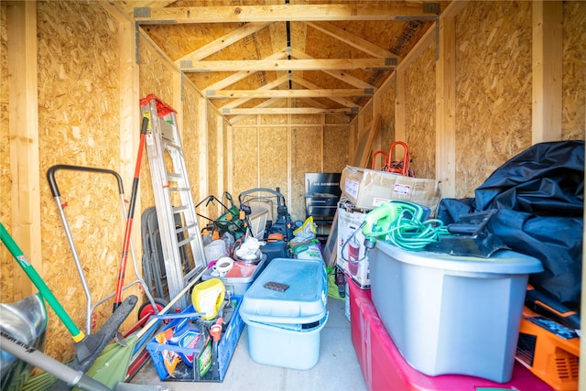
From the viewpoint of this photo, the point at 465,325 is 29.8 inches away.
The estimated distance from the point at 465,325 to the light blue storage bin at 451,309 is 2.6 inches.
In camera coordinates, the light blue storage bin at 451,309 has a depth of 29.7 inches.
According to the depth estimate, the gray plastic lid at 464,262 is 28.8 inches from the camera.
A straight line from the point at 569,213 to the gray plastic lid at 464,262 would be 16.9 inches long.
